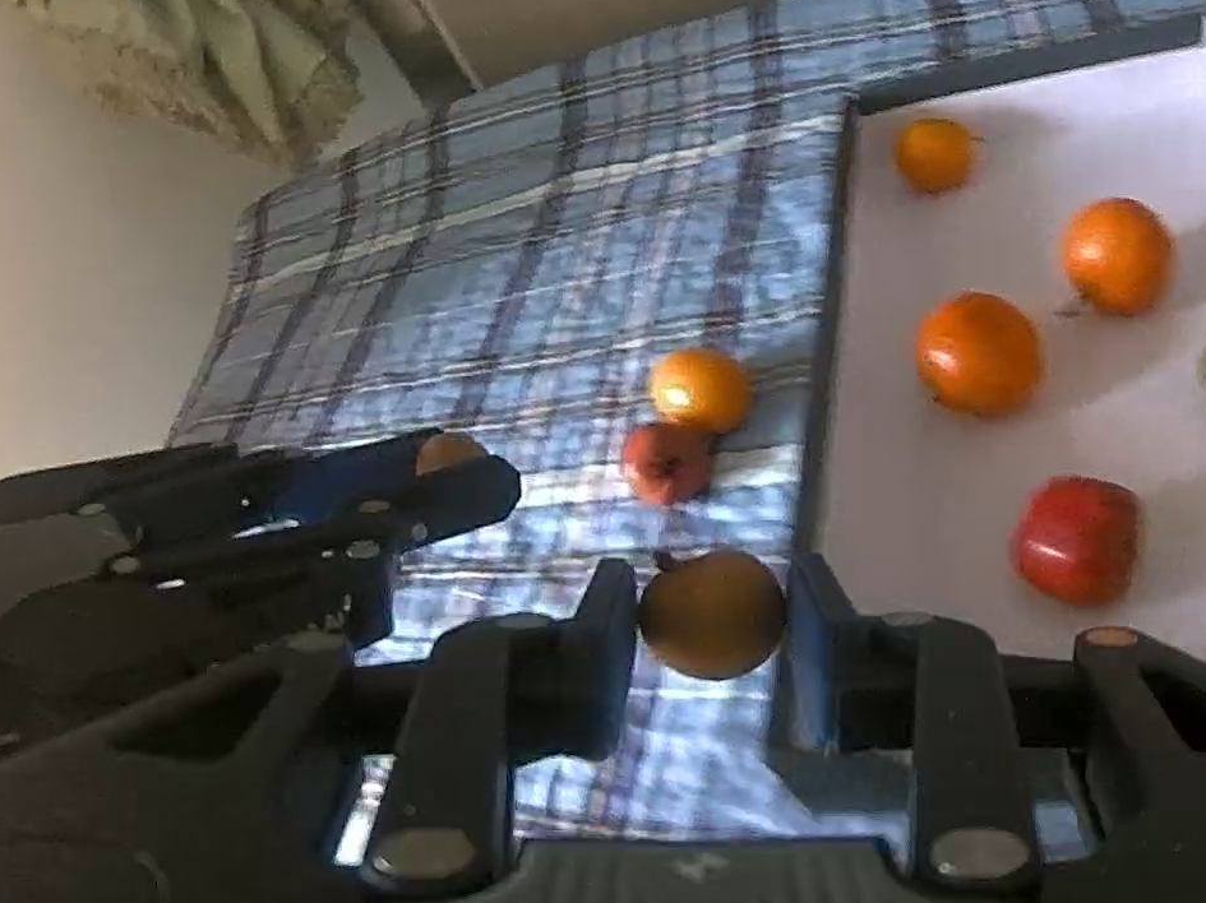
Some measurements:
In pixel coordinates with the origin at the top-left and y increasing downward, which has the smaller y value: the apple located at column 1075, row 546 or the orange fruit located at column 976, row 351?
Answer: the orange fruit
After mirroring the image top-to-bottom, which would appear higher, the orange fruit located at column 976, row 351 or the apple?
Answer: the apple
